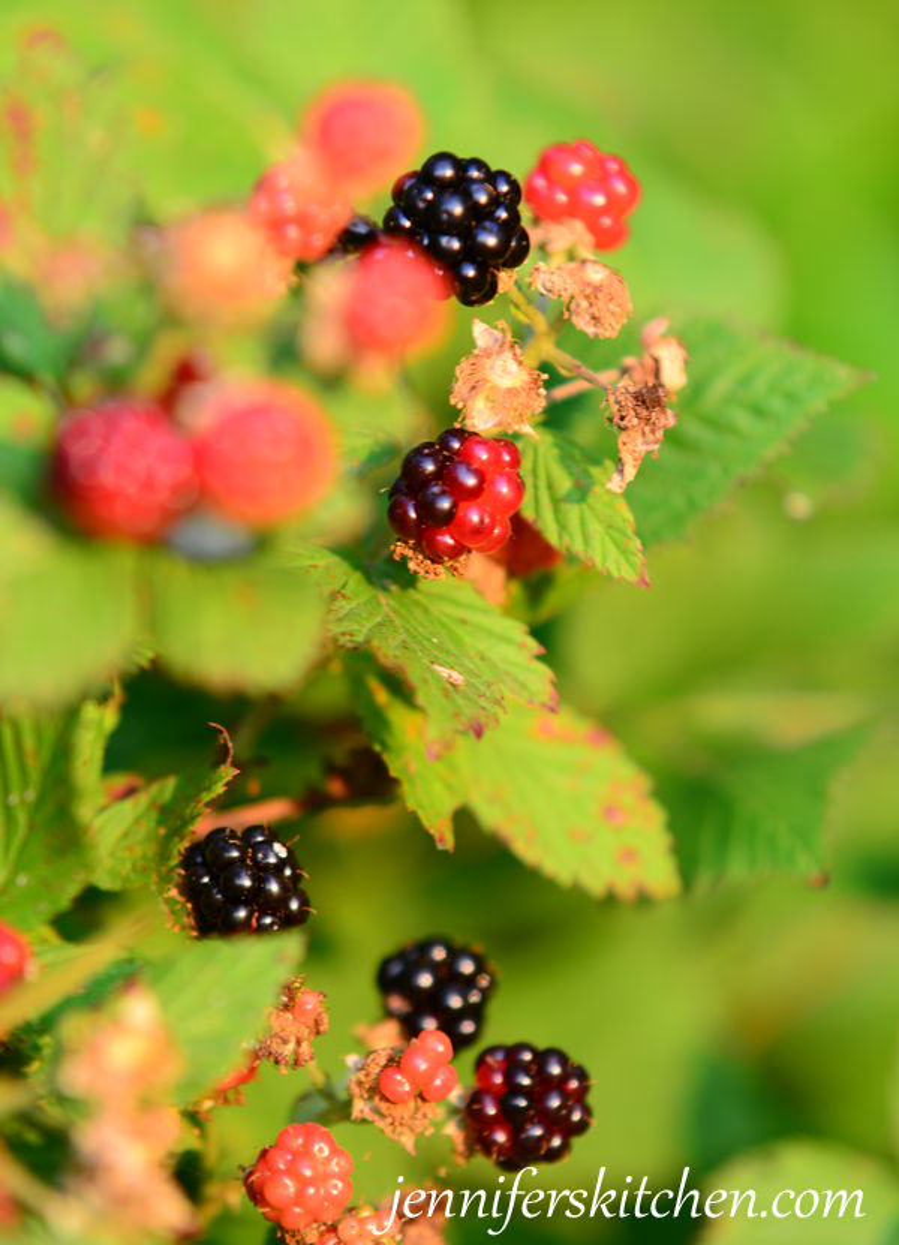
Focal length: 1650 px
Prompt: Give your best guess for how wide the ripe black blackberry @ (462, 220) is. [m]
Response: 0.014 m

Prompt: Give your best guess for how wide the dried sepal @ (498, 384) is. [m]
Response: 0.010 m

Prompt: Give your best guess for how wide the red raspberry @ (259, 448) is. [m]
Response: 0.014 m

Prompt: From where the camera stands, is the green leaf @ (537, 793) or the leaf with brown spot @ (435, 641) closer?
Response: Going with the leaf with brown spot.

